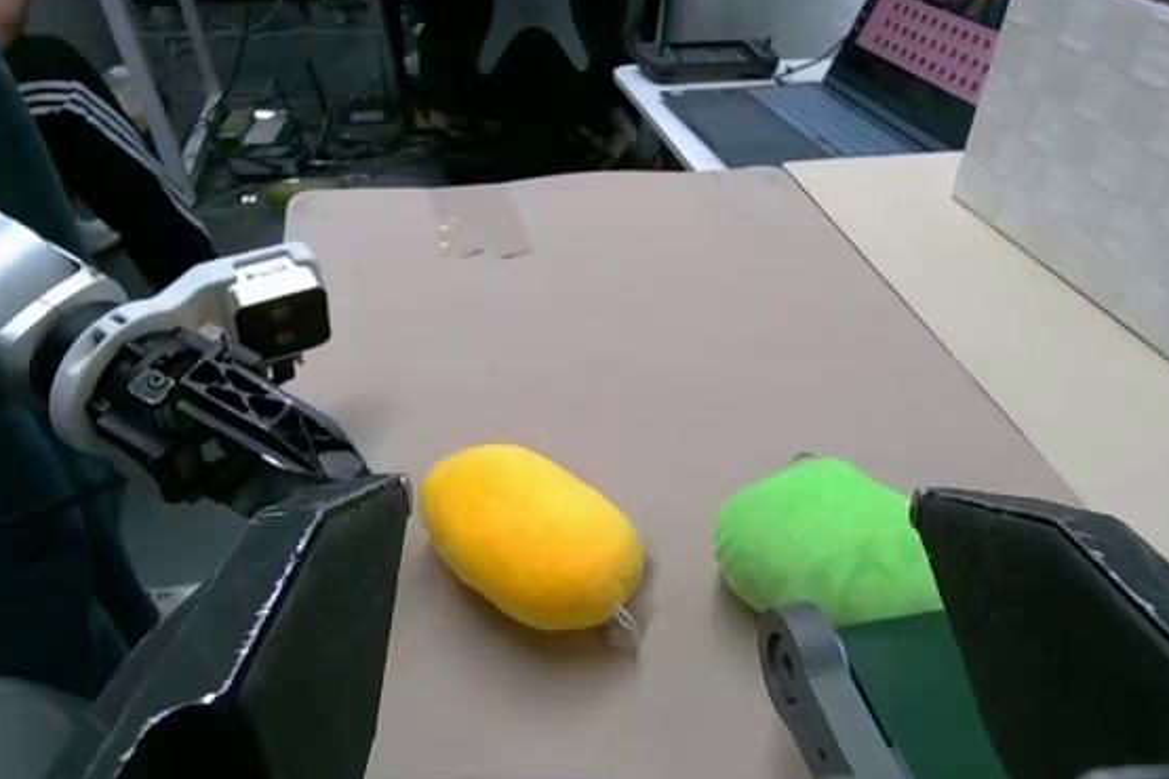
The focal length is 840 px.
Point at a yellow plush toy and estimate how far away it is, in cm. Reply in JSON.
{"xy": [519, 525], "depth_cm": 30.1}
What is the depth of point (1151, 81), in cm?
45.2
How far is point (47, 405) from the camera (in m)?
0.32
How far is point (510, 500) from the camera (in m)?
0.31
